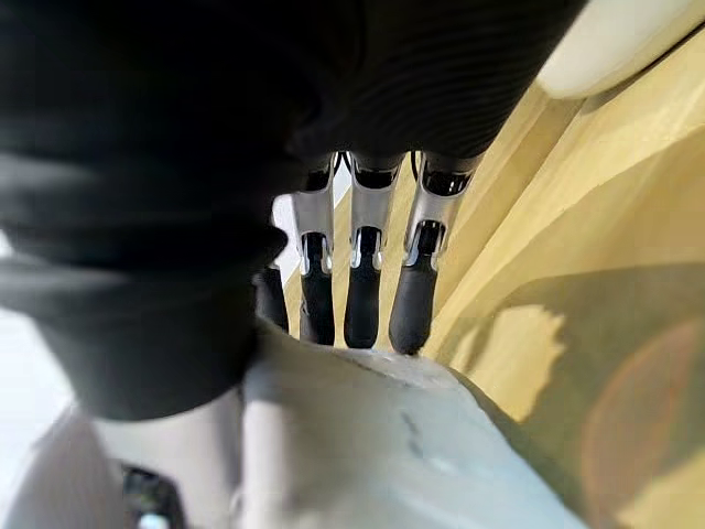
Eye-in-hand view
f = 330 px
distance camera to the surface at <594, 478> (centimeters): 7.0
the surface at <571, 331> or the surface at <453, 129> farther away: surface at <571, 331>
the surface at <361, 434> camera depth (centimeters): 6.2
